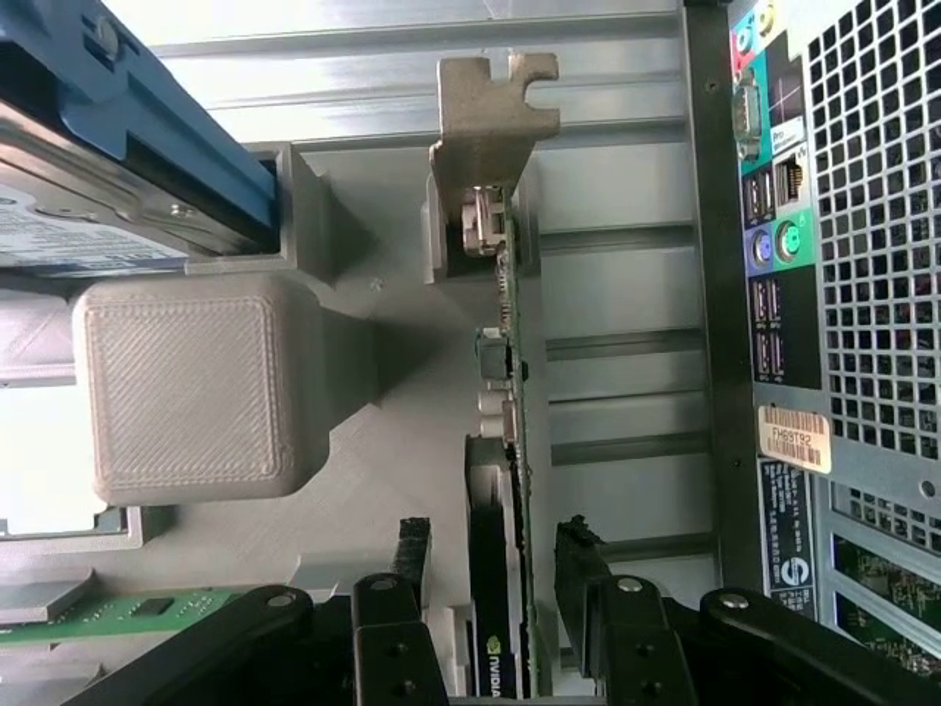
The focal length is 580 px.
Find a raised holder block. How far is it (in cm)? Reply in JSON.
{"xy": [191, 381], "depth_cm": 7.1}
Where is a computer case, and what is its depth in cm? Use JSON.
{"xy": [837, 221], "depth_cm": 15.5}
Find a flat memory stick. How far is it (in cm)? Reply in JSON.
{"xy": [105, 611], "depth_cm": 19.5}
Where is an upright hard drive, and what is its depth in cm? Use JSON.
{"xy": [88, 221], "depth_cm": 12.5}
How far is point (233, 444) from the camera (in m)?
0.07
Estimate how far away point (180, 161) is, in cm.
11.2
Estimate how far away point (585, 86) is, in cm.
21.7
